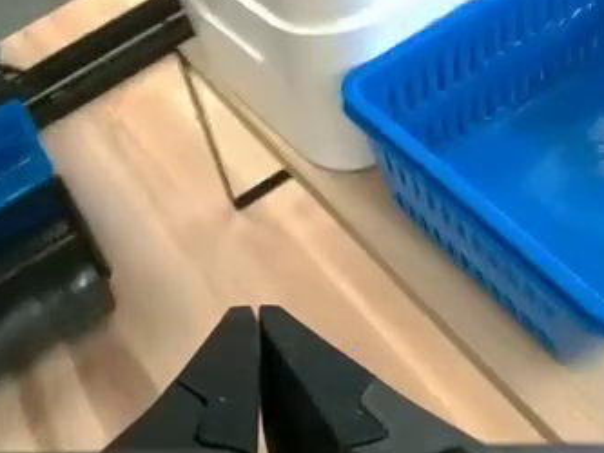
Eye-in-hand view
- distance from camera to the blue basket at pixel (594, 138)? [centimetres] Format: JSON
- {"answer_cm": 25.3}
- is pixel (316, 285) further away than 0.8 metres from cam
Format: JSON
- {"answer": false}
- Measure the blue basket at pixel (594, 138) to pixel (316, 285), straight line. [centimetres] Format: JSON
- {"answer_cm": 19.9}
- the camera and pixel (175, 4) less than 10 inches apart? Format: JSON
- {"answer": false}
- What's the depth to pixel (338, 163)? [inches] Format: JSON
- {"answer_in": 10.2}
